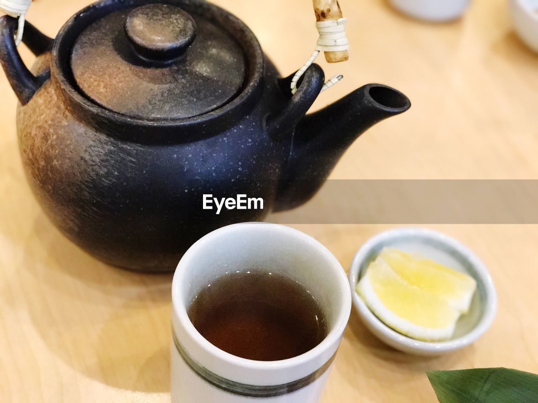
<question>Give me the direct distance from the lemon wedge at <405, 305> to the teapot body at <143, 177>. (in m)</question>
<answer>0.153 meters</answer>
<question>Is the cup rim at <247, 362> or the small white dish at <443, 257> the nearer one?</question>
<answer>the cup rim</answer>
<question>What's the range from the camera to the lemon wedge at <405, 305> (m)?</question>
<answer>0.423 meters</answer>
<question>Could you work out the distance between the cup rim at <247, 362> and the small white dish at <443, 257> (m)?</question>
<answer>0.181 meters</answer>
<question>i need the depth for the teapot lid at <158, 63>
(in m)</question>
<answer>0.391 meters</answer>
